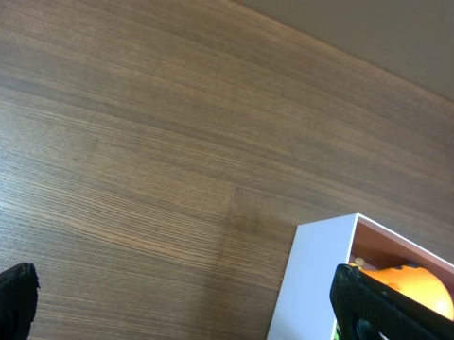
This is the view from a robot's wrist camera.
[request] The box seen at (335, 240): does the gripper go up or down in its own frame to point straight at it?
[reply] down
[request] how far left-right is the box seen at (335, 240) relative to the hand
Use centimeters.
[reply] right by 14.3 centimeters
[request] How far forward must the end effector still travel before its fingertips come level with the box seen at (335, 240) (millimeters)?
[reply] ~164 millimeters
